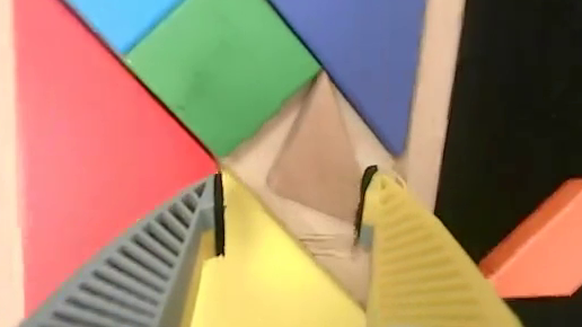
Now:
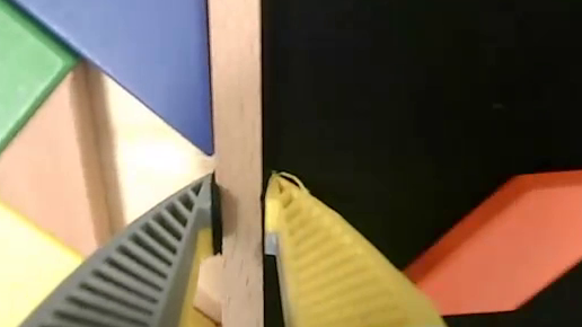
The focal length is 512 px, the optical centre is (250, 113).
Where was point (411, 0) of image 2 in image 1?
[521, 29]
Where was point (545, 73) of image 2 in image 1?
out of view
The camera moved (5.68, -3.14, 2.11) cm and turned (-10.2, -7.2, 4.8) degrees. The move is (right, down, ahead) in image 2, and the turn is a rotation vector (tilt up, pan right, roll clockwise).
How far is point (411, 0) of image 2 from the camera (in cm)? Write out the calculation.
Match in image 1: (521, 29)
Lens distortion: small
Without the rotation = (521, 29) rotated by (10.2, 7.2, -4.8) degrees = (614, -109)
Shift in x = 614 − 411 = 203 px
Pixels from centre = 614 − 250 = 364 px
Depth = (focal length × move right − pixels from centre × move ahead) / shift = (512 × 5.68 − 364 × 2.11) / 203 = (2908.16 − 768.04) / 203 = 2140.12 / 203 = 10.5 cm
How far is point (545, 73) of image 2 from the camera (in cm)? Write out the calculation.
Match in image 1: out of view, so can't triangulate
Estimated depth ≈ 11.2 cm
